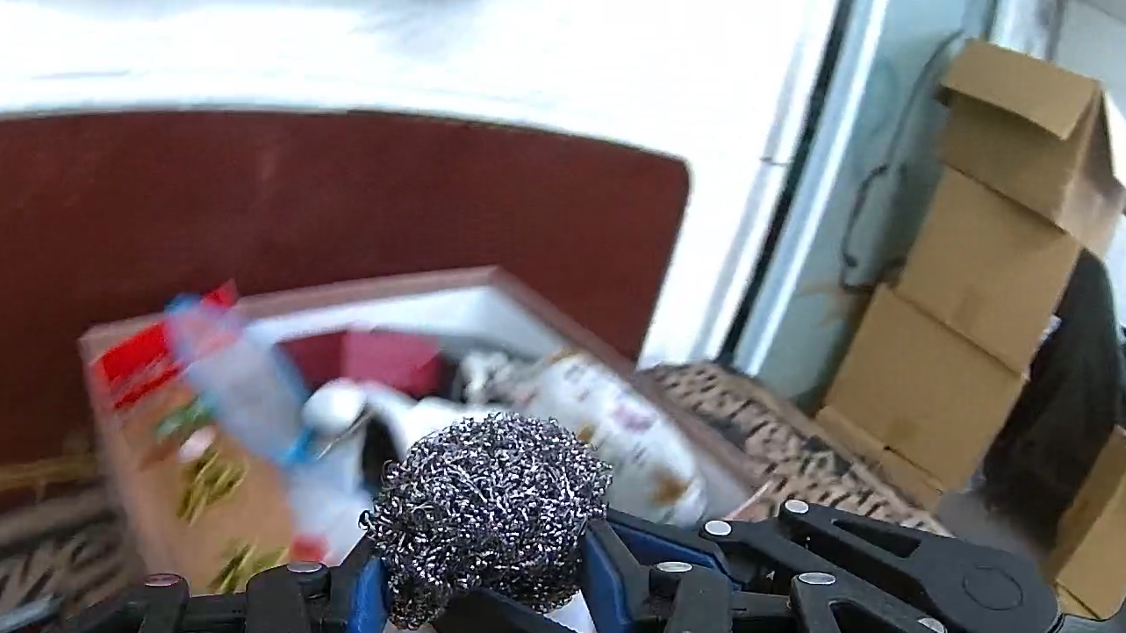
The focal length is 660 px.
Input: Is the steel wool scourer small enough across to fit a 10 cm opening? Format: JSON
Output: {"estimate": true}
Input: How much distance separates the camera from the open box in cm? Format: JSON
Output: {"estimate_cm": 48.0}
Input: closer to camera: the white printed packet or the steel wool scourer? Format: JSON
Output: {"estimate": "steel wool scourer"}
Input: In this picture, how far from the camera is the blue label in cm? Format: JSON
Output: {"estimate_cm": 31.0}
